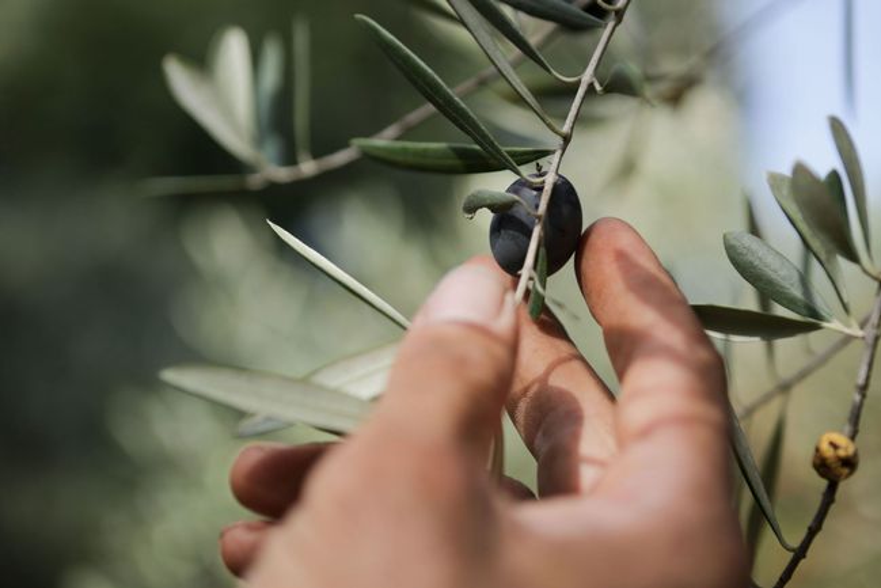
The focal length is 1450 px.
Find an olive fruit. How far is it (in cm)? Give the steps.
Position in the image: (524, 222)
Edges: (494, 258), (576, 194)
Size in pixels = √((576 - 494)² + (258 - 194)²) = 104 px
Real size ≈ 2.0 cm
Distance from the camera = focal length · real size / size in pixels = 1450 · 2.0 / 104 = 27.9 cm
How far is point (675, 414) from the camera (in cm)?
22.9
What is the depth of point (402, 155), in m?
0.292
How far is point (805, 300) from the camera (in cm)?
30.1
